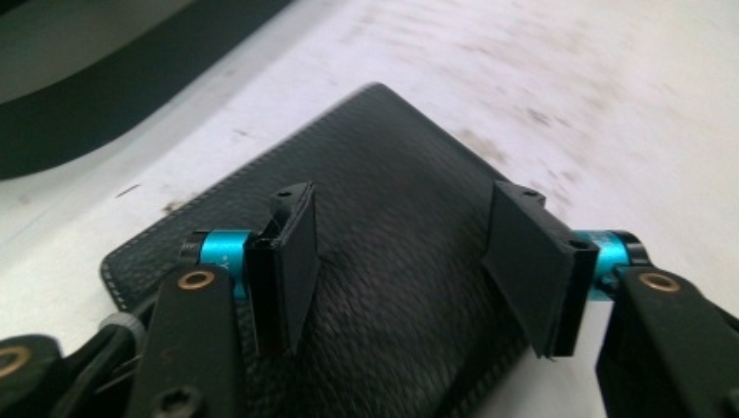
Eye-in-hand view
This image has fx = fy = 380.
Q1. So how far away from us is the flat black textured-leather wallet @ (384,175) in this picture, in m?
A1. approximately 0.125 m

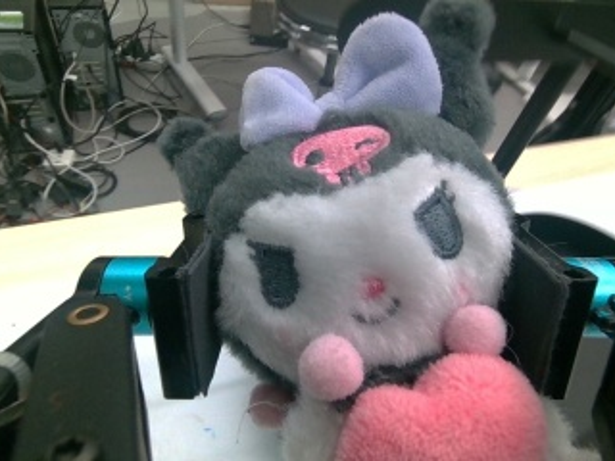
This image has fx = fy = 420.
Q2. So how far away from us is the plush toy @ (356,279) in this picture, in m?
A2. approximately 0.075 m

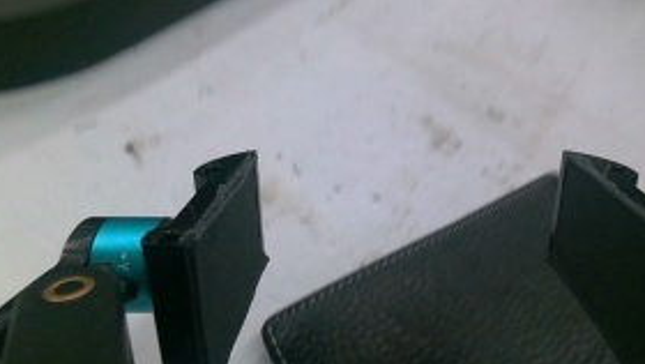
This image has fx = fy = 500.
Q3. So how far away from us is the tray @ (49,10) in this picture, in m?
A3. approximately 0.184 m

